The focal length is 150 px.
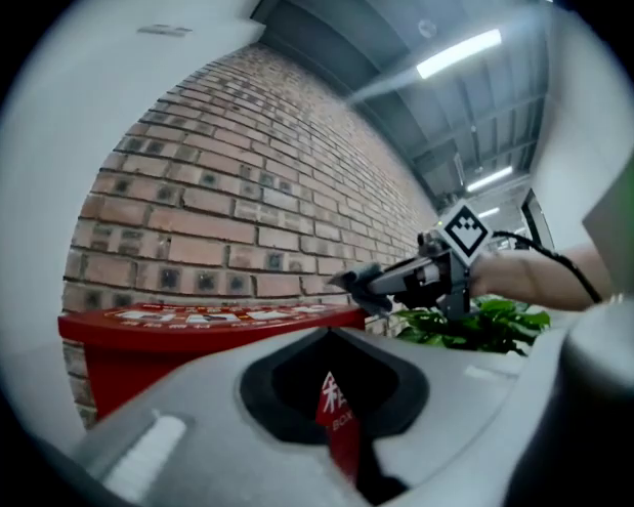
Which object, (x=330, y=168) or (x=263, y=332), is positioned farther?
(x=330, y=168)

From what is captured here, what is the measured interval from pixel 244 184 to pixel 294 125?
44.7 centimetres

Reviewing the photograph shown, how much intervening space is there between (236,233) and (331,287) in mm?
314

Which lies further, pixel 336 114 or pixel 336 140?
pixel 336 114

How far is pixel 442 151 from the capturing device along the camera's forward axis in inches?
77.95

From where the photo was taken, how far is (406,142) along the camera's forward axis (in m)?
1.975

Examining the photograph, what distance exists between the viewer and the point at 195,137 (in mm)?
299

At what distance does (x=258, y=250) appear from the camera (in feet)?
1.184

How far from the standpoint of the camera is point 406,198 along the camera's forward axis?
4.502 feet

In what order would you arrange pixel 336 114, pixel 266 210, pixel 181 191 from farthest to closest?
pixel 336 114
pixel 266 210
pixel 181 191

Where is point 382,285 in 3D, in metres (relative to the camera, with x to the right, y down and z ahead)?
(0.095, 0.046, 0.211)

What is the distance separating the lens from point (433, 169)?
2.174 metres

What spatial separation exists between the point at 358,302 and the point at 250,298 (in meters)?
0.233

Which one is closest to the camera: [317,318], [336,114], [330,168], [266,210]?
[317,318]

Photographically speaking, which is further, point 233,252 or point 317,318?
point 233,252

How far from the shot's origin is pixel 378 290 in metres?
0.214

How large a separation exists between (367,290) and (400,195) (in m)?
1.398

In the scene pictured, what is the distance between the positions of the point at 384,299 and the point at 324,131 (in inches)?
34.99

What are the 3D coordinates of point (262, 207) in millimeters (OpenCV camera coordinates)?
(-146, -124, 393)

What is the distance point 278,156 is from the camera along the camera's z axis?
46.8 centimetres

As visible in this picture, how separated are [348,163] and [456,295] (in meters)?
0.824

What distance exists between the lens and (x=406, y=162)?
2194 mm

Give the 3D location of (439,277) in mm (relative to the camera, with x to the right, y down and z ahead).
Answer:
(168, 33, 177)
